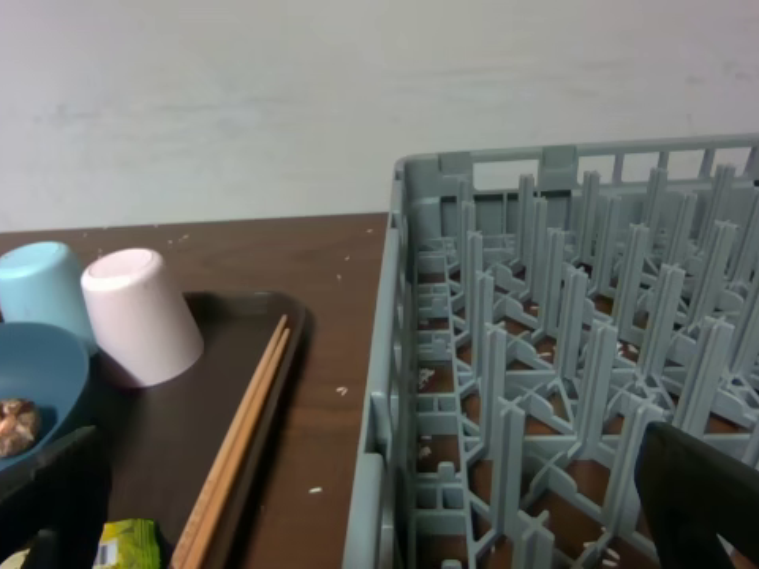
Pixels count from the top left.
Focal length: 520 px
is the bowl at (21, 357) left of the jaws Yes.
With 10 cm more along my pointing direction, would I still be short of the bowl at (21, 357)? Yes.
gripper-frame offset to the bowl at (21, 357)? 25.8 cm to the left / 13.1 cm down / 23.8 cm forward.
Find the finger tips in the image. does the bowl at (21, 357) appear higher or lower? Higher.
